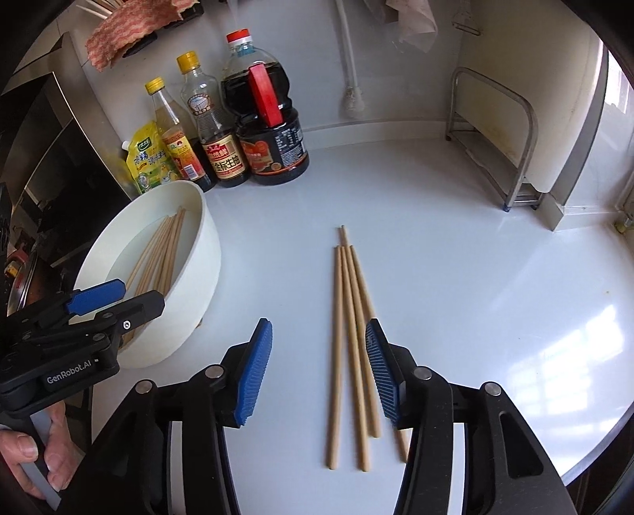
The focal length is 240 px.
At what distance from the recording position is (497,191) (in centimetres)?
28.2

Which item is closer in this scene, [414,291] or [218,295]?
[414,291]

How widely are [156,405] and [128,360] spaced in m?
0.194

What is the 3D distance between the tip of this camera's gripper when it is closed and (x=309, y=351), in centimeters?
10.6

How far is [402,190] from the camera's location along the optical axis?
1.065 feet

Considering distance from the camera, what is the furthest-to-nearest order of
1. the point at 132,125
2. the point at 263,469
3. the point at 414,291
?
the point at 132,125
the point at 414,291
the point at 263,469

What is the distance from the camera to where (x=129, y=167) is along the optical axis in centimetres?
37.3

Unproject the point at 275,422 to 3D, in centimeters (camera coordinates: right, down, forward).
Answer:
(-4.0, 14.2, 19.2)

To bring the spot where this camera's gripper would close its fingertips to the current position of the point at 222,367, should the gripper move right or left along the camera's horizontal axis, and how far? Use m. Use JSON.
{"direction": "left", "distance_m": 0.036}

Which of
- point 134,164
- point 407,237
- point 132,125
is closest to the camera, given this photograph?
point 407,237

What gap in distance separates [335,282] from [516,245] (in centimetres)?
24.9

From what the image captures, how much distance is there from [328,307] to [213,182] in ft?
1.108

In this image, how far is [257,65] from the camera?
0.220 metres

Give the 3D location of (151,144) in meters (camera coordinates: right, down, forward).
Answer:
(-0.340, -0.255, 0.361)

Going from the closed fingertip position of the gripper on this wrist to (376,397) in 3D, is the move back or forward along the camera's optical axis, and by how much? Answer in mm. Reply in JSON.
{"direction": "forward", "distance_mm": 61}

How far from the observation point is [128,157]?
1.180 feet

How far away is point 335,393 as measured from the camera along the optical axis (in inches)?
7.81

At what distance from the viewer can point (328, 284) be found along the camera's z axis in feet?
0.865

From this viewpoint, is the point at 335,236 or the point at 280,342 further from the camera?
the point at 335,236

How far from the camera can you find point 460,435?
154mm

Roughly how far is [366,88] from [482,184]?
0.829 ft

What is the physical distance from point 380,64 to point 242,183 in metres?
0.325

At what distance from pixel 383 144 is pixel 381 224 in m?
0.212

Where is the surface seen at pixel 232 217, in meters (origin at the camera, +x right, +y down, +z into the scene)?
(-0.134, -0.081, 0.356)

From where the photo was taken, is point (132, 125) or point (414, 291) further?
point (132, 125)

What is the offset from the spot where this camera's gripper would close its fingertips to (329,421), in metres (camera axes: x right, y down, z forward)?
(0.009, 0.098, 0.057)

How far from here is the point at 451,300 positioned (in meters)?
0.227
